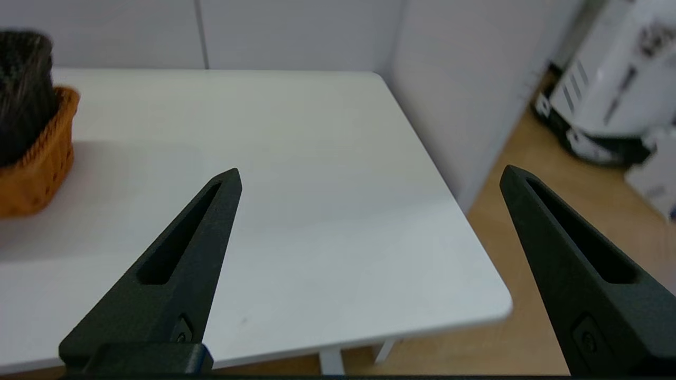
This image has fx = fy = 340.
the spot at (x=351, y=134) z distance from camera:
23.5 in
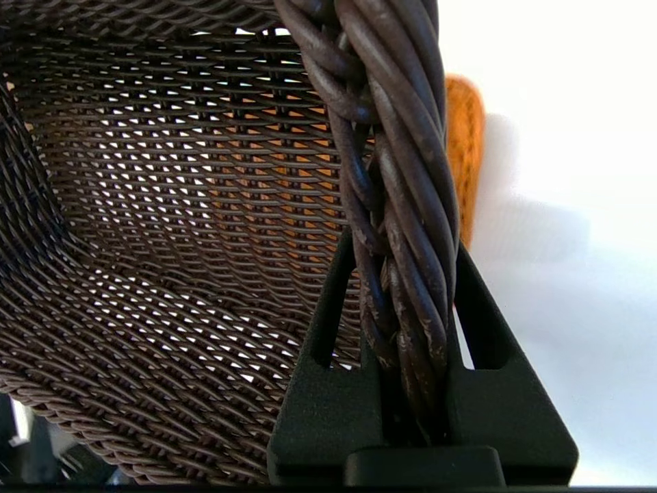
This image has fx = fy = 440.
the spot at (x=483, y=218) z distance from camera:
17.3 in
